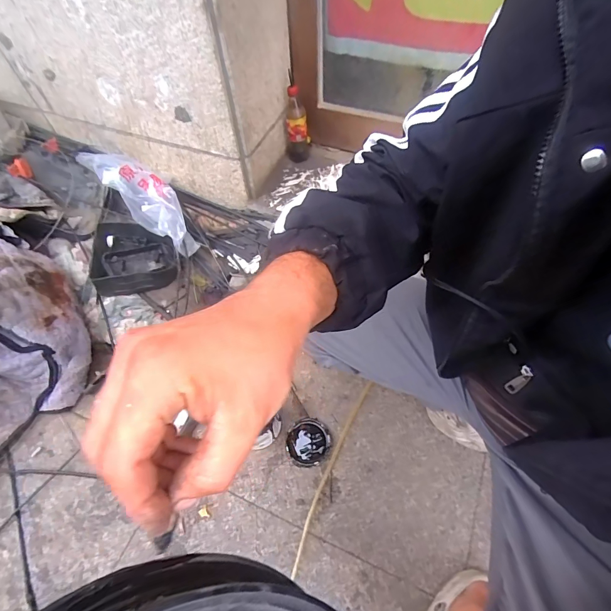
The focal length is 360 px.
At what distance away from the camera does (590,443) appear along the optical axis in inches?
8.08

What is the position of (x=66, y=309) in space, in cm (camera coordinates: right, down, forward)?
(-54.0, 0.9, 82.3)

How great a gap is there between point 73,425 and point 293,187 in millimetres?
850

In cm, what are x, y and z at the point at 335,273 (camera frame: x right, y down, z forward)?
(2.2, -2.3, 25.9)

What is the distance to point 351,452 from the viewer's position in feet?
2.567

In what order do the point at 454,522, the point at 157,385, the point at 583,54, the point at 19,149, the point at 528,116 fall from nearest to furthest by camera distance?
the point at 157,385 < the point at 583,54 < the point at 528,116 < the point at 454,522 < the point at 19,149

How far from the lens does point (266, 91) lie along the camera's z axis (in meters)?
0.973

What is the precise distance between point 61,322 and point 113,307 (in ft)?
0.472

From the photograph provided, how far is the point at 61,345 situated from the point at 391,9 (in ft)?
3.618

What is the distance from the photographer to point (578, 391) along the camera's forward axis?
1.037 ft

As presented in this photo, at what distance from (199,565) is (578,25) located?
357 mm

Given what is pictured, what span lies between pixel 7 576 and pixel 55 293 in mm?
559

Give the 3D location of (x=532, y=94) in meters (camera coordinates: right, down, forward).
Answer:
(0.138, -0.129, 0.222)

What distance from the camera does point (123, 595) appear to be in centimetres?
17.6

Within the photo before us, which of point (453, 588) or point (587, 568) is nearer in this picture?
point (587, 568)

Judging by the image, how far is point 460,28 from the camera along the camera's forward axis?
86.7 cm

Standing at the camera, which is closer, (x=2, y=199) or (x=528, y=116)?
(x=528, y=116)

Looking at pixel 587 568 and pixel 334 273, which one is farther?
pixel 587 568

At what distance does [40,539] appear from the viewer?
0.722 m

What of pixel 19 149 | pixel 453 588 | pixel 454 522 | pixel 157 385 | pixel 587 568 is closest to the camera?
pixel 157 385

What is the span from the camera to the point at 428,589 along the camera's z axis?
0.649 metres

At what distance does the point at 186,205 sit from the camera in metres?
1.079

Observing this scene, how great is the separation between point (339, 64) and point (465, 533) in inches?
46.02
